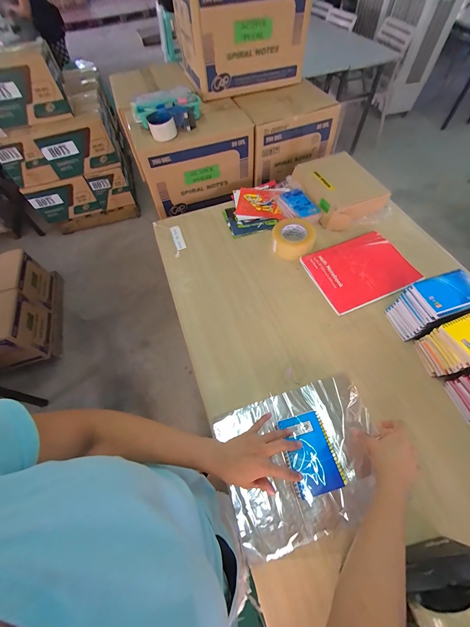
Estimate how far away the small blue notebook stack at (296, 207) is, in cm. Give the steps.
Endpoints: (279, 207), (318, 207)
Physical size ≈ 13.1 cm
Size in pixels = 318 - 279 = 39 px
Focal length ≈ 250 px
Depth = focal length * physical size / size in pixels = 250 * 13.1 / 39 = 84.0 cm
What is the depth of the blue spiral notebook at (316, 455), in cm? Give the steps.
Endpoints: (298, 415), (325, 494)
Physical size ≈ 15.7 cm
Size in pixels = sqrt((325 - 298)^2 + (494 - 415)^2) = 83 px
Depth = focal length * physical size / size in pixels = 250 * 15.7 / 83 = 47.3 cm
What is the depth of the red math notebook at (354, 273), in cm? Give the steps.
Endpoints: (300, 259), (422, 277)
Physical size ≈ 35.5 cm
Size in pixels = sqrt((422 - 300)^2 + (277 - 259)^2) = 123 px
Depth = focal length * physical size / size in pixels = 250 * 35.5 / 123 = 72.2 cm
